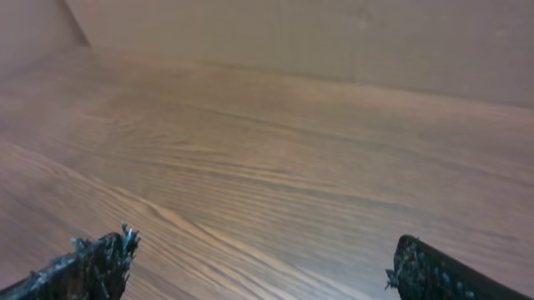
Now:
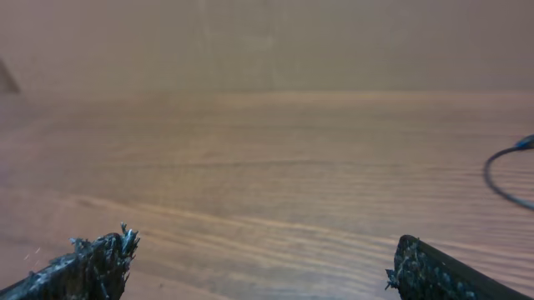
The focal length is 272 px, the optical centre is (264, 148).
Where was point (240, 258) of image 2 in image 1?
out of view
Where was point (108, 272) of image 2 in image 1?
on the gripper
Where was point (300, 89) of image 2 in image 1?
[388, 85]
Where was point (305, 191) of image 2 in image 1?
[391, 251]
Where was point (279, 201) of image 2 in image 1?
[359, 259]
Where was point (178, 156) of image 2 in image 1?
[246, 165]
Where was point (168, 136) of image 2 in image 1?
[234, 133]
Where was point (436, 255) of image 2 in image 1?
on the gripper
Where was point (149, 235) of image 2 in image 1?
[217, 273]
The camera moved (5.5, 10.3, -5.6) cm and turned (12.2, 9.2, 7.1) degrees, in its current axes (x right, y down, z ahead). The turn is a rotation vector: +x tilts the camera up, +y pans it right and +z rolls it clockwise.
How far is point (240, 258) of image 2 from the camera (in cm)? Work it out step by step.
Match in image 1: out of view, so can't triangulate
Estimated depth ≈ 26.5 cm
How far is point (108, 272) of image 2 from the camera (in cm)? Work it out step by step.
Match in image 1: it moves with the camera, so can't triangulate
Estimated depth ≈ 8.0 cm
